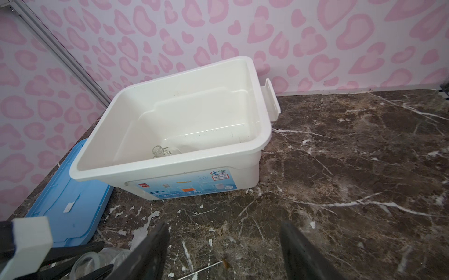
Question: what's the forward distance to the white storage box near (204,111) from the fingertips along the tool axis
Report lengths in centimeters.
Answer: Ignoring sideways offset, the white storage box near (204,111) is ahead of the fingertips along the approach axis by 35.2 cm.

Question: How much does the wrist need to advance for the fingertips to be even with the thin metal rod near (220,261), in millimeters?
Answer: Along where the gripper points, the separation between its tips and the thin metal rod near (220,261) is 95 mm.

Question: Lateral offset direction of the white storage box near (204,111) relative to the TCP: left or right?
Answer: Measured against the claw, the white storage box near (204,111) lies left.

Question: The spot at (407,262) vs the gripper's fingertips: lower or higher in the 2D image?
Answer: The spot at (407,262) is lower in the 2D image.

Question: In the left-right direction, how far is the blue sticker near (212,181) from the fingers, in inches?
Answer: I need to move sideways to line up with the blue sticker near (212,181), and the move is 0.6 in to the left.

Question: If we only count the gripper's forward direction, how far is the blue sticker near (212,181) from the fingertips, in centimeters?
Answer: Projected onto the approach axis, the distance from the fingertips to the blue sticker near (212,181) comes to 17.0 cm.

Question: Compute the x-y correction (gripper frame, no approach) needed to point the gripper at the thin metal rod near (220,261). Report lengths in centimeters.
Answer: In the end effector's frame, pointing the fingers straight at the thin metal rod near (220,261) calls for a shift of 0.2 cm to the left and 21.6 cm down.

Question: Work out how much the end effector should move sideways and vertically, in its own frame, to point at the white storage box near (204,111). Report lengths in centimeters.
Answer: The in-plane displacement from the gripper axis to the white storage box near (204,111) amounts to 4.4 cm to the left and 3.8 cm down.

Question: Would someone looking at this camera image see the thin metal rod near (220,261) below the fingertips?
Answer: Yes.

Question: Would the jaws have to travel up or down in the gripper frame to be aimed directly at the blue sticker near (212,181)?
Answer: To aim directly at the blue sticker near (212,181), the end effector must shift, in its own frame, down.

